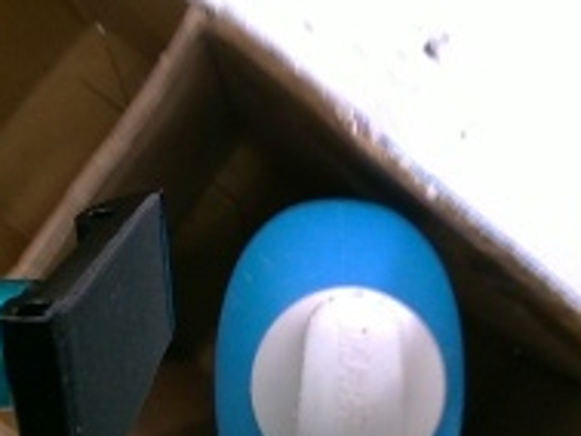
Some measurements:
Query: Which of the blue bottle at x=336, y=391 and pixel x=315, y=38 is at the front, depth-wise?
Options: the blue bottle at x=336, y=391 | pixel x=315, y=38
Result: the blue bottle at x=336, y=391
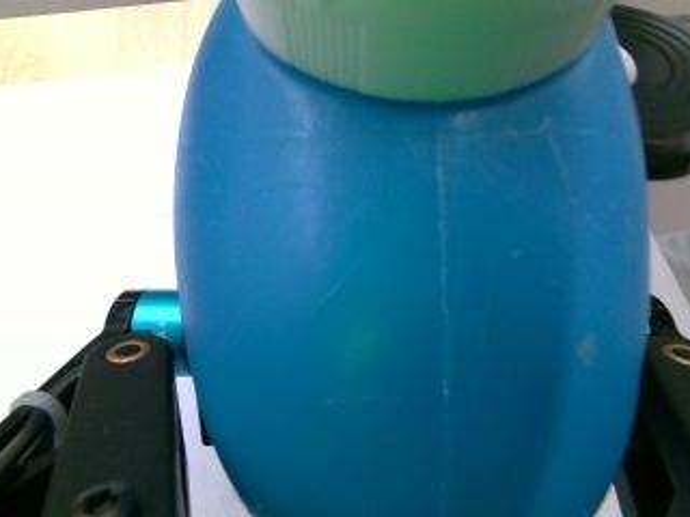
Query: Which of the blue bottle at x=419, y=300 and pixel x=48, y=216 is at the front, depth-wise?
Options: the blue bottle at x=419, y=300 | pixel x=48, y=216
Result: the blue bottle at x=419, y=300
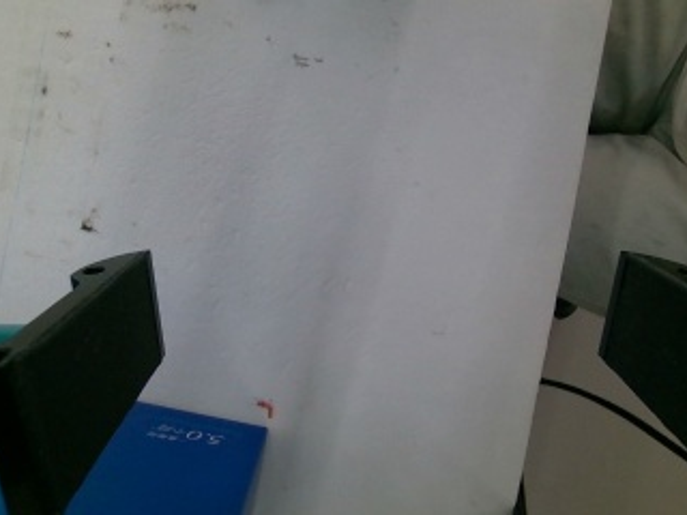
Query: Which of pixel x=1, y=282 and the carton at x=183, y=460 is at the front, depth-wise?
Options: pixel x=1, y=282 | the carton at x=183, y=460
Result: the carton at x=183, y=460
